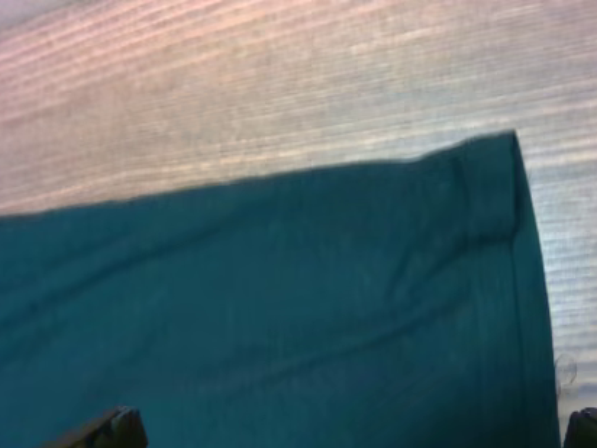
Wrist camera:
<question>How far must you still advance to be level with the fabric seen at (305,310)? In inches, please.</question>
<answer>4.8</answer>
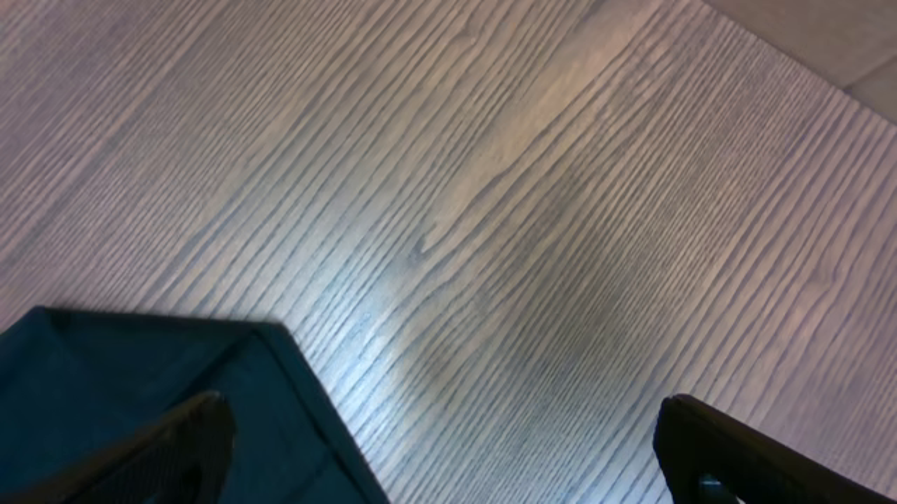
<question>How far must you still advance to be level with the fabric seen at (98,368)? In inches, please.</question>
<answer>5.8</answer>
